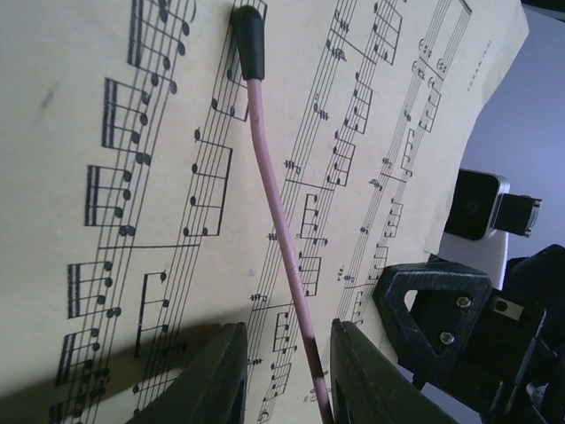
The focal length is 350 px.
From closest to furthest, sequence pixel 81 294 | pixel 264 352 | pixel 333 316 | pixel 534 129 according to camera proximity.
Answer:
pixel 81 294 < pixel 264 352 < pixel 333 316 < pixel 534 129

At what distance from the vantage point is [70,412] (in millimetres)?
69

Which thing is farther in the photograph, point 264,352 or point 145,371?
point 264,352

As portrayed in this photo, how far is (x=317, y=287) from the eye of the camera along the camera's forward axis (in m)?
0.12

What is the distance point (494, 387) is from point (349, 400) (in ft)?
0.48

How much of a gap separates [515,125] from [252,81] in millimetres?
690

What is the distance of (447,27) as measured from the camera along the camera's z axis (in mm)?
139

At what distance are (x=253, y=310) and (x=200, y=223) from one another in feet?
0.12

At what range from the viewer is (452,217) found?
0.22 m

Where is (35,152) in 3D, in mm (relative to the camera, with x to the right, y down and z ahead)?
(-38, -9, 53)

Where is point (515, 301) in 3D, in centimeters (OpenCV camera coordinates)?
(13.2, 5.1, 19.3)

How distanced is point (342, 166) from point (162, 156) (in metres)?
0.07

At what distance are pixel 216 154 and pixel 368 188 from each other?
71mm

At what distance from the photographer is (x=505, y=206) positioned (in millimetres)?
206

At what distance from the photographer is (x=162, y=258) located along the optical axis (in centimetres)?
7.6

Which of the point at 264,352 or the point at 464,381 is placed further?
the point at 464,381

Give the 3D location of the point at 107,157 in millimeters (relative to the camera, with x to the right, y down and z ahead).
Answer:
(-30, -9, 61)

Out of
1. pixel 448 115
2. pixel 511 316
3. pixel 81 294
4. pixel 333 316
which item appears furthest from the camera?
pixel 511 316

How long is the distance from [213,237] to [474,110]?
0.17 meters

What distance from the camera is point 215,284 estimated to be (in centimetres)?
9.0

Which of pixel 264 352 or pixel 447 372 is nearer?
pixel 264 352

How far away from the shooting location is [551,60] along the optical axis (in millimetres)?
587

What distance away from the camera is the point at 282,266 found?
10.8cm
